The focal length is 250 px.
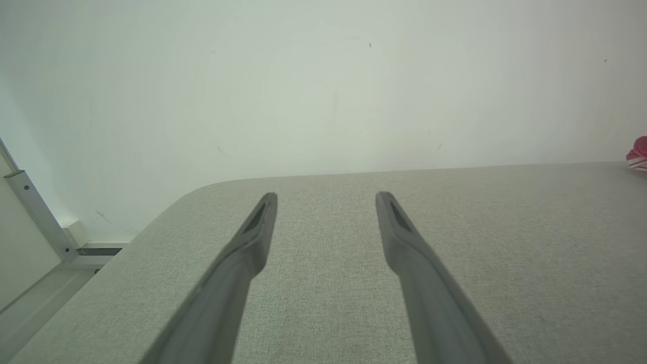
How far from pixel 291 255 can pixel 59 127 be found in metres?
0.855

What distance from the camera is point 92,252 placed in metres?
0.786

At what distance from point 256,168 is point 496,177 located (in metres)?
0.571

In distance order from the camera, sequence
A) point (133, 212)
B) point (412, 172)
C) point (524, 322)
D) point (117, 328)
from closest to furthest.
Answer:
point (524, 322) → point (117, 328) → point (412, 172) → point (133, 212)

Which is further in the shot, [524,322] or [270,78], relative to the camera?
[270,78]

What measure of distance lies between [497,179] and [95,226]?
3.804 ft

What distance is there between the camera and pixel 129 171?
0.715 metres

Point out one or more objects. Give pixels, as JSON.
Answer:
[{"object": "metal frame rail", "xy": [35, 212]}, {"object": "garment", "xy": [638, 153]}]

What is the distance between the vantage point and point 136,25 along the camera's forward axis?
0.557 metres

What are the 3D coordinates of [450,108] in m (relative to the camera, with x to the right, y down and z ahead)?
(0.324, -0.214, 0.616)

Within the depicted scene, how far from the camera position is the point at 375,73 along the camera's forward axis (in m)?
0.586

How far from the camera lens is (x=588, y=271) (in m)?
0.236

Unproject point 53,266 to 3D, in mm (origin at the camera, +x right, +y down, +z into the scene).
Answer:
(-808, 221, 690)

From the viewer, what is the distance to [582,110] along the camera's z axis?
23.47 inches

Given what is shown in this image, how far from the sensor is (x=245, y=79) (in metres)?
0.602

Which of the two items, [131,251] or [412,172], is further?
[412,172]

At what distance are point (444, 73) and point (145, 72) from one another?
2.428 ft

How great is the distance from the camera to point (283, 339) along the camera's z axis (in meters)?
0.211
